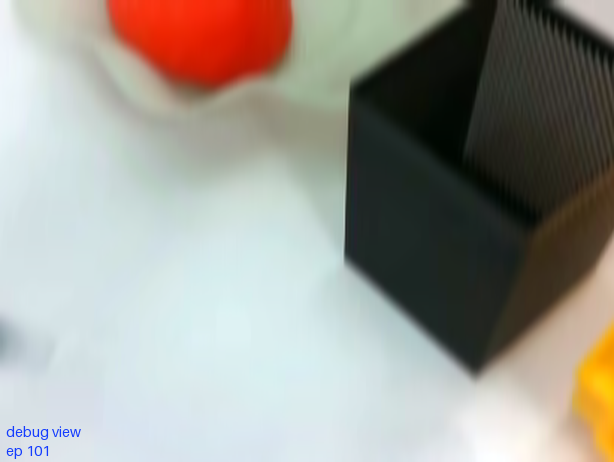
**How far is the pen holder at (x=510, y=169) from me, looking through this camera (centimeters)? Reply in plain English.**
The camera is separated from the pen holder at (x=510, y=169) by 36.4 cm.

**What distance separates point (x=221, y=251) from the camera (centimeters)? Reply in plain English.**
The distance from the camera to point (x=221, y=251) is 37.5 cm.

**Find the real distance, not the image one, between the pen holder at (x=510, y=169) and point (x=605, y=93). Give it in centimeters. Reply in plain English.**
Point (x=605, y=93) lies at a distance from the pen holder at (x=510, y=169) of about 7.2 cm.

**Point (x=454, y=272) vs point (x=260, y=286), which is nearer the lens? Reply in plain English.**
Of point (x=454, y=272) and point (x=260, y=286), nearest the camera position is point (x=454, y=272).

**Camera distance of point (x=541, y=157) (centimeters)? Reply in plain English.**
In this image, the depth of point (x=541, y=157) is roughly 34.4 cm.

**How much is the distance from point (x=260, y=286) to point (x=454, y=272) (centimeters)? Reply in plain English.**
The real-world distance between point (x=260, y=286) and point (x=454, y=272) is approximately 9.4 cm.

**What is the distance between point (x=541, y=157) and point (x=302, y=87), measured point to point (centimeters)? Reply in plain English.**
Measured point to point, point (x=541, y=157) and point (x=302, y=87) are 12.4 cm apart.

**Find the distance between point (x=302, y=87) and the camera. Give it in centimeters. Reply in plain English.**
The depth of point (x=302, y=87) is 41.9 cm.

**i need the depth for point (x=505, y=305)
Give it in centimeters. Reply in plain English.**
The image puts point (x=505, y=305) at a depth of 29.2 cm.

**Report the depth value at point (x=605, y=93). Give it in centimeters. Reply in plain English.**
The depth of point (x=605, y=93) is 29.7 cm.

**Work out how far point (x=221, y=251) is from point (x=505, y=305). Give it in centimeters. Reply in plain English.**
The direct distance between point (x=221, y=251) and point (x=505, y=305) works out to 13.0 cm.

